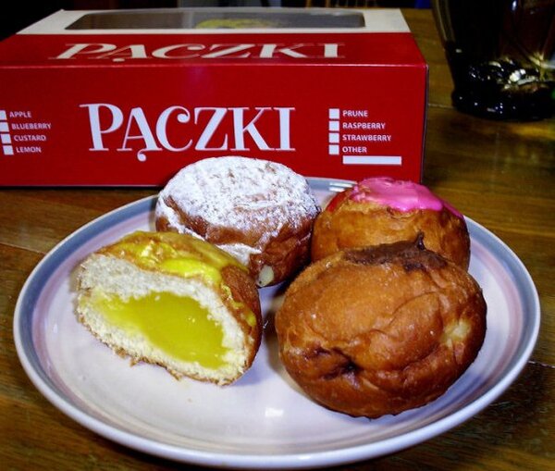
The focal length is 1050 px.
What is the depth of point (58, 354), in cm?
52.1
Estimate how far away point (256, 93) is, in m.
0.685
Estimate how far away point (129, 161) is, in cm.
72.1
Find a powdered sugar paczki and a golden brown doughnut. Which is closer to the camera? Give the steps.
Powdered sugar paczki: at (238, 199), depth ≈ 58.7 cm
Golden brown doughnut: at (380, 328), depth ≈ 46.5 cm
Compare the depths: 46.5 < 58.7
Answer: golden brown doughnut
